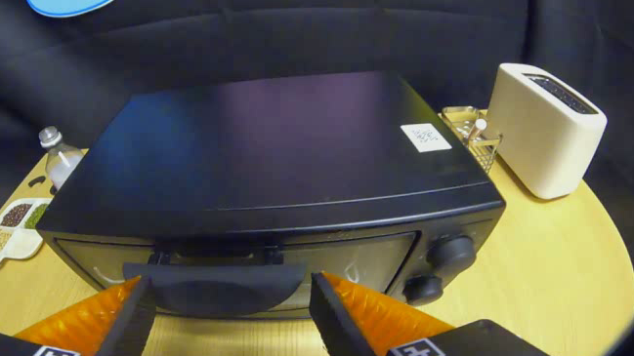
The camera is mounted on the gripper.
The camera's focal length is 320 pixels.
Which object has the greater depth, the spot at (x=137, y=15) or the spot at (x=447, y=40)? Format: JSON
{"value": "spot at (x=447, y=40)"}
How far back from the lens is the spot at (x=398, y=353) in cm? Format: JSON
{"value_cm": 7.9}
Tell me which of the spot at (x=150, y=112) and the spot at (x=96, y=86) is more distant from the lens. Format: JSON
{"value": "spot at (x=96, y=86)"}
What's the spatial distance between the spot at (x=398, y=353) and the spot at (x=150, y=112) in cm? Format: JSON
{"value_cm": 30.1}
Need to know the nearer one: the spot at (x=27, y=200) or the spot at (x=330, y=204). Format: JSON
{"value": "spot at (x=330, y=204)"}
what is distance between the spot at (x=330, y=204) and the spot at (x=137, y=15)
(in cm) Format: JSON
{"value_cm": 59.8}
